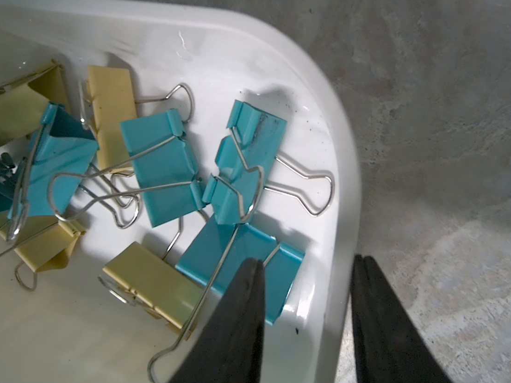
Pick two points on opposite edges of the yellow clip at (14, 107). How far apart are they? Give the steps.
Physical size: about 2.9 cm
Edge pixels: (4, 91), (30, 133)
Size in the image = sqrt((30 - 4)^2 + (133 - 91)^2) = 49 px
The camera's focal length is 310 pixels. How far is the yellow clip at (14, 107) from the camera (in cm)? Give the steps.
Depth = focal length * physical size / size in the image = 310 * 2.9 / 49 = 18.3 cm
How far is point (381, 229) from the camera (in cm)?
14.9
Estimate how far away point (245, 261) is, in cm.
8.5
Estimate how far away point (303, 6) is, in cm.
16.0
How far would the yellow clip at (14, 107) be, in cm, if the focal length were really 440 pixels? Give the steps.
Depth = focal length * physical size / size in the image = 440 * 2.9 / 49 = 26.0 cm
